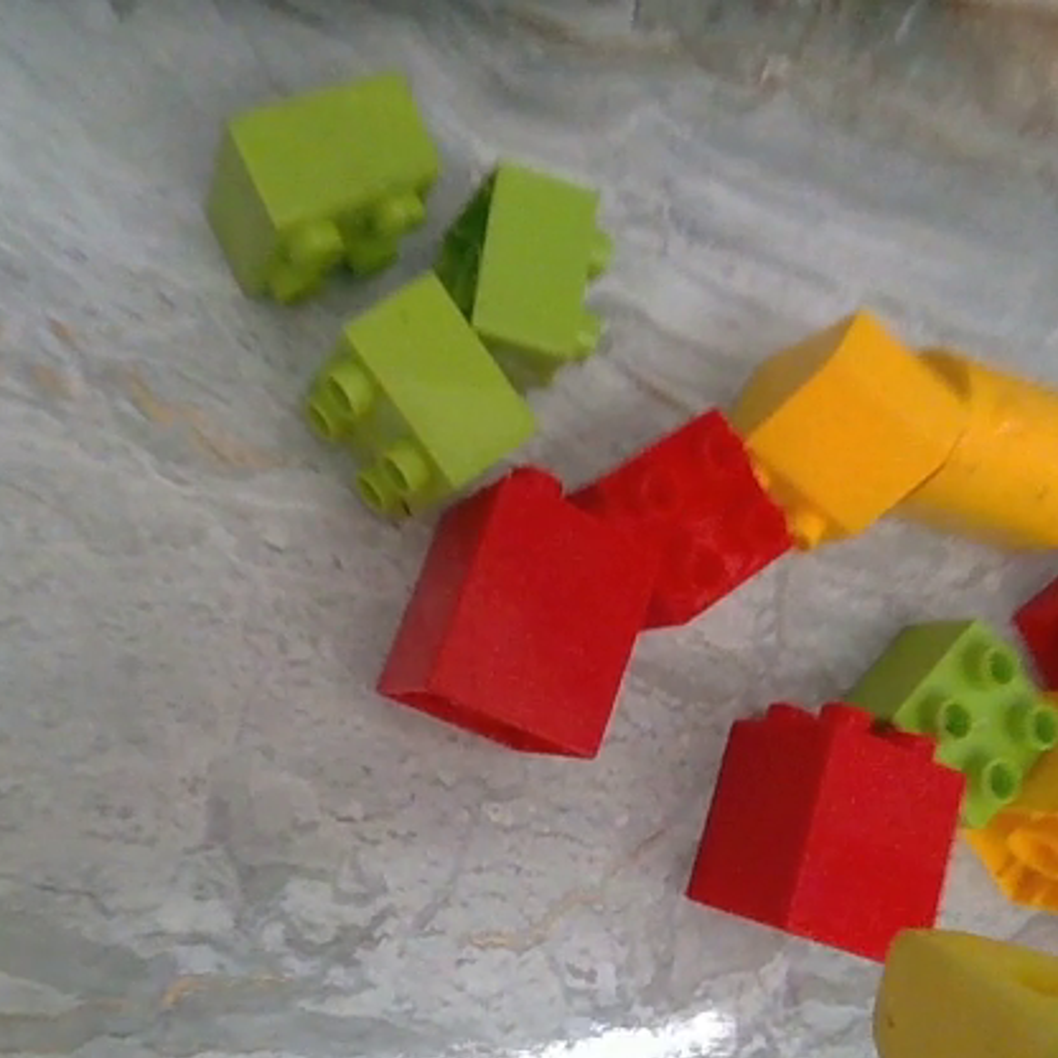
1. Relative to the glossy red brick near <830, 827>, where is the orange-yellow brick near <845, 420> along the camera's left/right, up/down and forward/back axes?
right: 0.9 centimeters; up: 7.5 centimeters; forward: 1.5 centimeters
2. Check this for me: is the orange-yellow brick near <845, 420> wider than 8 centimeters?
no
